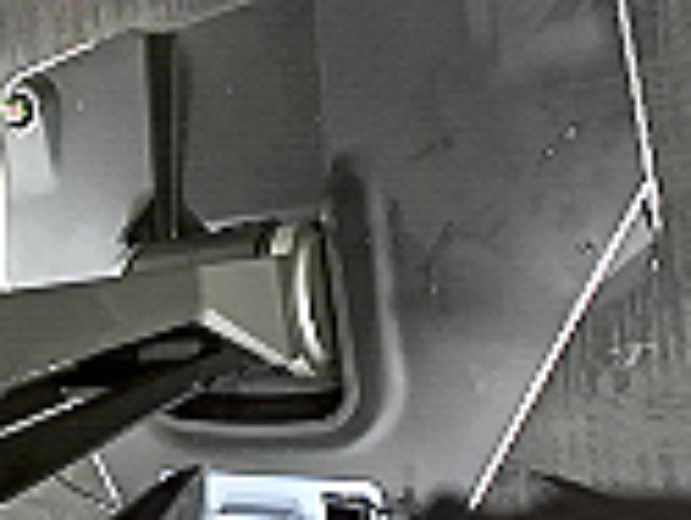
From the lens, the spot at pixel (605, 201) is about 37 cm away.
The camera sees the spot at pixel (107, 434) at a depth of 23 cm.
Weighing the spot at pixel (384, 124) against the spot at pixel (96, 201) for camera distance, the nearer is the spot at pixel (384, 124).
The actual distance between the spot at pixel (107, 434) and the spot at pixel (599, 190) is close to 36 cm.
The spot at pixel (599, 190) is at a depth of 37 cm.
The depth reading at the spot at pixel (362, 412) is 41 cm.
